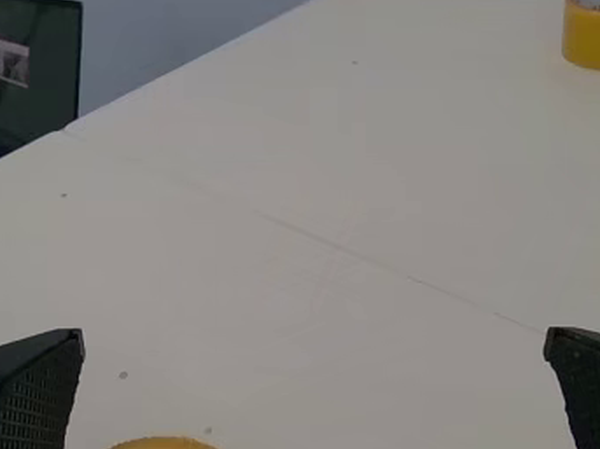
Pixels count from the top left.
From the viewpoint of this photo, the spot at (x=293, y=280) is 37 cm away.
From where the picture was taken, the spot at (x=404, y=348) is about 31 cm away.
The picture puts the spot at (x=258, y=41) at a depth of 73 cm.
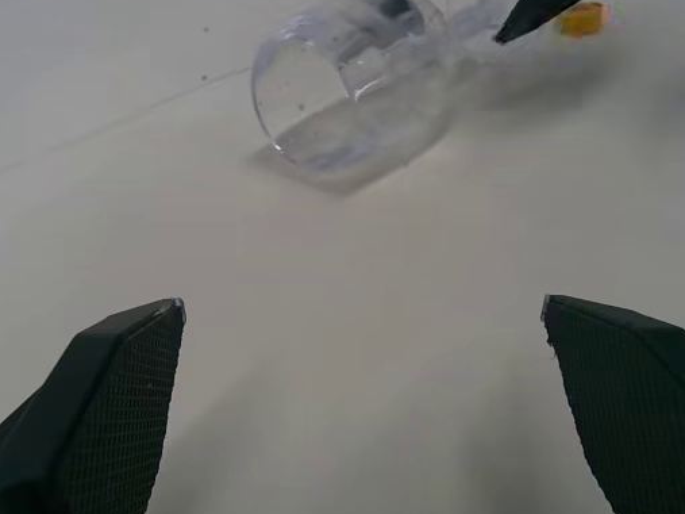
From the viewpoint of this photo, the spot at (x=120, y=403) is 7 cm away.
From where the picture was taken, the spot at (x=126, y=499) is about 7 cm away.
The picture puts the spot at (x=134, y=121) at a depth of 30 cm.
